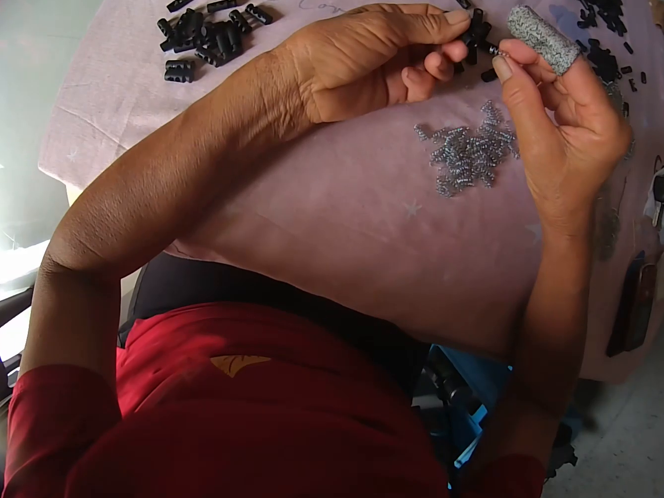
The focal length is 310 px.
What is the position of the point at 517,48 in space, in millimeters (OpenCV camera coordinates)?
(111, -117, 127)

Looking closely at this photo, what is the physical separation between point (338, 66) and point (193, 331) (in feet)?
0.857

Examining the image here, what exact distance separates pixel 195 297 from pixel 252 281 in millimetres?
69

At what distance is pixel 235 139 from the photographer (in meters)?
0.166

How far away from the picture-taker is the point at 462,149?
21.8 cm

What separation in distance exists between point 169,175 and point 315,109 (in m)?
0.095

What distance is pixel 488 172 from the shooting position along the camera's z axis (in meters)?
0.225

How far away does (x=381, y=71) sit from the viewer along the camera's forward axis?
0.585 ft

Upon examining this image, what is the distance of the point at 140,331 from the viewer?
28.2cm

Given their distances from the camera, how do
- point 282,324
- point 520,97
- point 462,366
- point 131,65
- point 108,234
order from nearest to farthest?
1. point 520,97
2. point 108,234
3. point 131,65
4. point 282,324
5. point 462,366

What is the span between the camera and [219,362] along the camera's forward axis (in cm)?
21.1

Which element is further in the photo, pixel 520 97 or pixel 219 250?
pixel 219 250

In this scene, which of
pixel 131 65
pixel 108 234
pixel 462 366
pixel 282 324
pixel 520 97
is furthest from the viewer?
pixel 462 366

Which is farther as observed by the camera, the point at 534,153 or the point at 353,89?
the point at 353,89

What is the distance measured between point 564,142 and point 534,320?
14.8cm

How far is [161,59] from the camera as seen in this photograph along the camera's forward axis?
0.614 ft

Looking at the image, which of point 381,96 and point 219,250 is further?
point 219,250

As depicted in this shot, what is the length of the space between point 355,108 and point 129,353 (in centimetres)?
32.5

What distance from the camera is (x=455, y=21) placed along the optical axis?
0.439 ft

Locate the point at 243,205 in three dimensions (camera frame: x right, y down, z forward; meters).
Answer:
(-0.065, -0.032, 0.218)

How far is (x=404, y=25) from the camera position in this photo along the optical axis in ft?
0.441

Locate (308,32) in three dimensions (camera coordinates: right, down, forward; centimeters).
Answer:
(-1.2, -11.8, 13.8)

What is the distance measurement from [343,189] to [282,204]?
0.046 m
